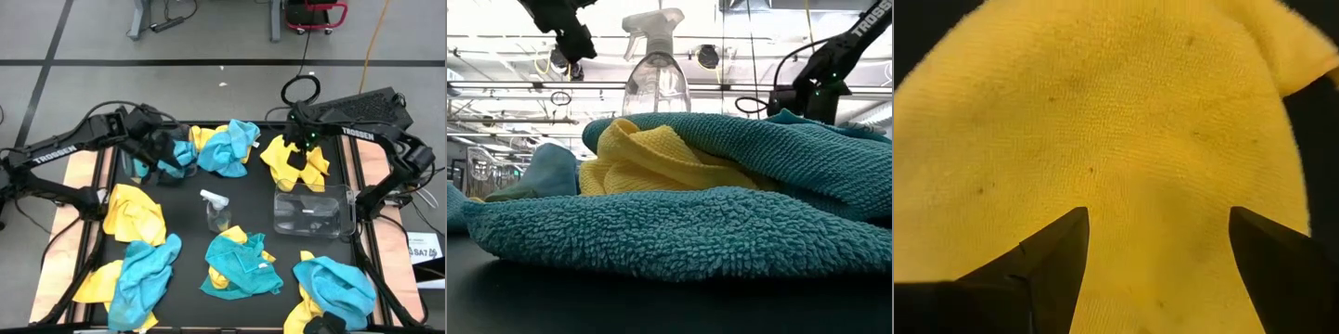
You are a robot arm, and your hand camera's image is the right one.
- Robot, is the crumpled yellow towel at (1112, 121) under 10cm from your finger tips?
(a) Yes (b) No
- (a)
